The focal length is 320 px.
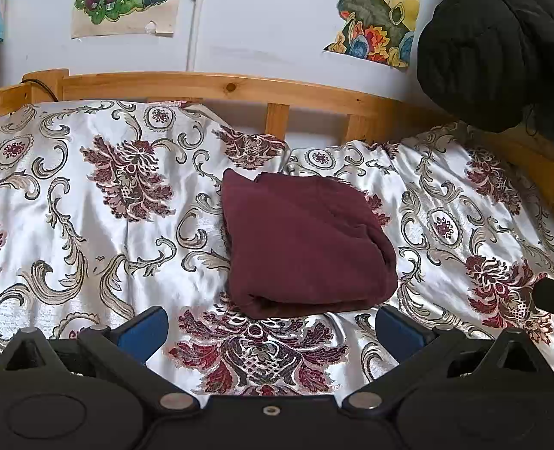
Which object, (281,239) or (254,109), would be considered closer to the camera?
(281,239)

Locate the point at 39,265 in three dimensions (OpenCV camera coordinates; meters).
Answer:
(-0.245, 0.040, 0.262)

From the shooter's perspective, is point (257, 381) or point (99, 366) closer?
point (99, 366)

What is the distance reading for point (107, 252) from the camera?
31.5cm

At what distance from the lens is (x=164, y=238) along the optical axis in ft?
1.341

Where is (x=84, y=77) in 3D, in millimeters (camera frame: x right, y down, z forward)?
(-422, -327, 559)

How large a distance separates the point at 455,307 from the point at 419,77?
44.0 centimetres

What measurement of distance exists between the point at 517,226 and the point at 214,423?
0.650m

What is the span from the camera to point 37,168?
0.340 metres

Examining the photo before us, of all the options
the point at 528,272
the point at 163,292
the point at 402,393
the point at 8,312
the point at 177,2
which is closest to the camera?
the point at 402,393

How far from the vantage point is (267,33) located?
2.136ft

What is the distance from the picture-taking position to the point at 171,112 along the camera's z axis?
0.586 m

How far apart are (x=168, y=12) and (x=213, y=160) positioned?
0.385 meters

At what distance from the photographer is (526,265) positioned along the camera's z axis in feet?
1.249

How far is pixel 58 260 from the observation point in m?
0.287

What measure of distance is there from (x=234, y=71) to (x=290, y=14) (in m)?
0.196

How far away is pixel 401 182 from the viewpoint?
0.563m

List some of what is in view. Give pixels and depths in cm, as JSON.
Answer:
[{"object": "maroon garment", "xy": [302, 244], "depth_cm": 39.3}, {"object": "floral bedspread", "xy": [74, 235], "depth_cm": 32.5}]
